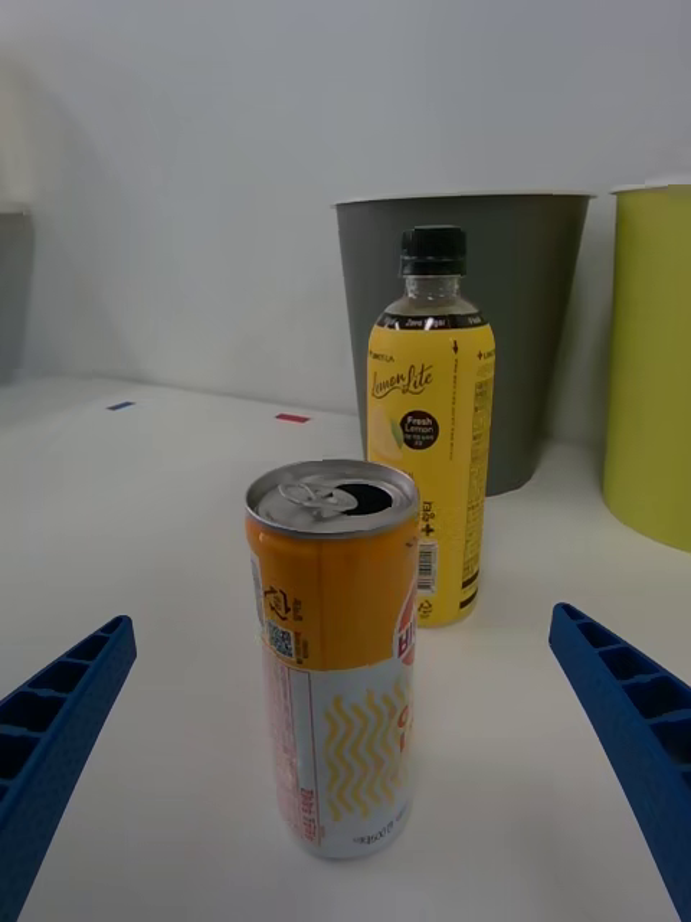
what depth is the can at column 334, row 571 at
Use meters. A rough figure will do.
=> I'd estimate 0.15 m.
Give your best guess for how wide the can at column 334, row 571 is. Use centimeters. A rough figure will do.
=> I'd put it at 5 cm.
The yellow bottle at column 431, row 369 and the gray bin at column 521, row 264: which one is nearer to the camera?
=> The yellow bottle is in front.
